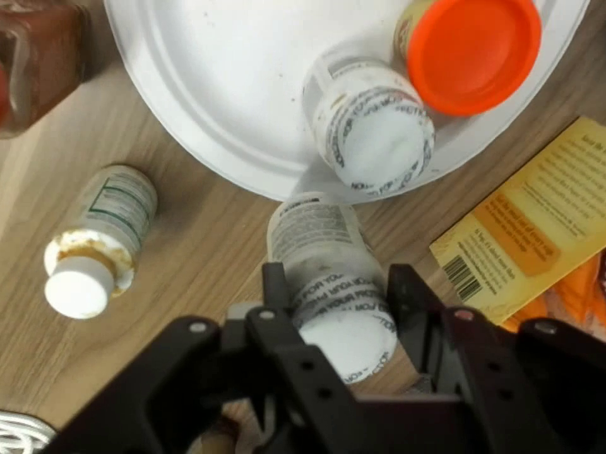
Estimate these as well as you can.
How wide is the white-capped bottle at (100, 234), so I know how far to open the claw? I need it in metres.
0.035 m
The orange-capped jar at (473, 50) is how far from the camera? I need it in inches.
7.3 in
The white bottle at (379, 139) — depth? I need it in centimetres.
17.4 cm
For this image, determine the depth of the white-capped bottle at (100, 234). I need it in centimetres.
20.8 cm
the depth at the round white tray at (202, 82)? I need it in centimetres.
23.6 cm
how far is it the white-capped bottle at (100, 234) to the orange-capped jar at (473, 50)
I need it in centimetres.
17.5 cm
